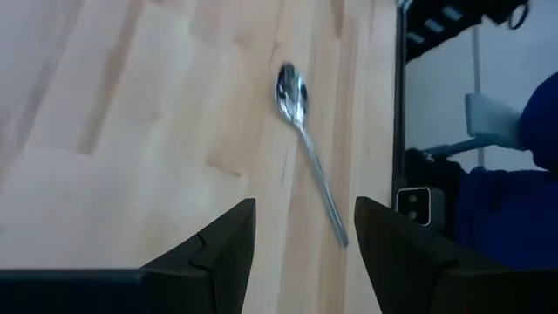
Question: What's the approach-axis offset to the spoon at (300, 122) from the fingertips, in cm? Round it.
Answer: 20 centimeters

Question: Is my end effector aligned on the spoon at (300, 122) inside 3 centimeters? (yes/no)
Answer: yes

